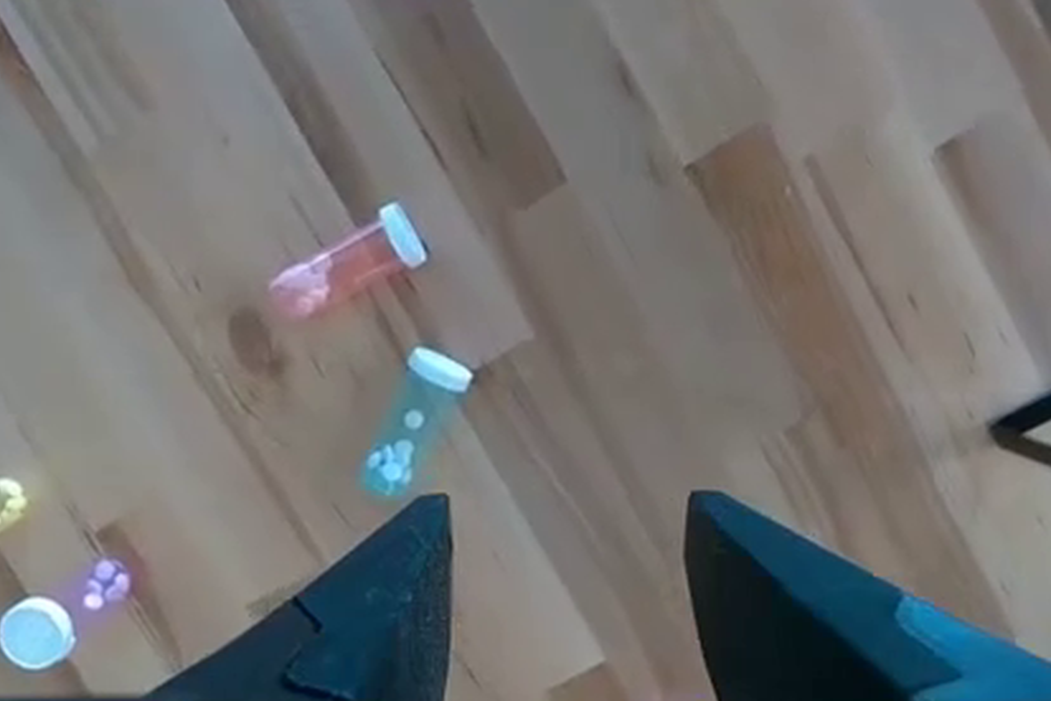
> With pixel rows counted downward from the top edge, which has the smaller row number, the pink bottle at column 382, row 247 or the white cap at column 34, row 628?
the pink bottle
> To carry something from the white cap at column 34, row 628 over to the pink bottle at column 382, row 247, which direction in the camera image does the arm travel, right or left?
right
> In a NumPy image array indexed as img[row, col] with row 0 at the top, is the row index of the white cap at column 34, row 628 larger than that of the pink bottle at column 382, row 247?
yes
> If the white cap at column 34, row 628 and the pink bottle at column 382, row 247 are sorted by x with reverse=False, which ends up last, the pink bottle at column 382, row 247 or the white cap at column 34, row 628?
the pink bottle
